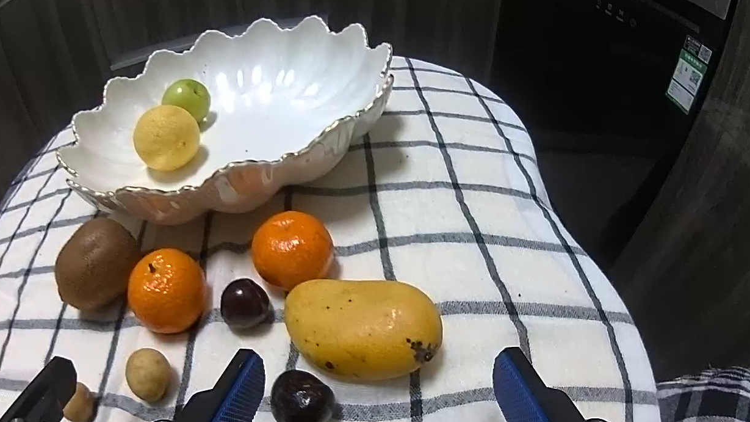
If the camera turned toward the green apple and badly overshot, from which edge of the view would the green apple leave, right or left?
right
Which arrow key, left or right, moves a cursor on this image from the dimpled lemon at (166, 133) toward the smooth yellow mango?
right
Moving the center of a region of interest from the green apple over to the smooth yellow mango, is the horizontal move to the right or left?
right
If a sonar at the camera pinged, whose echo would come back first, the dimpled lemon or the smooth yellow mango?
the smooth yellow mango
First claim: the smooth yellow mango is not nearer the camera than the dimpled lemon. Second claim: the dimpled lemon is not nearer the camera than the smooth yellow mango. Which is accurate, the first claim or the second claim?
the second claim
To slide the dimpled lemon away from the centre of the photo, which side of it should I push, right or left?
right
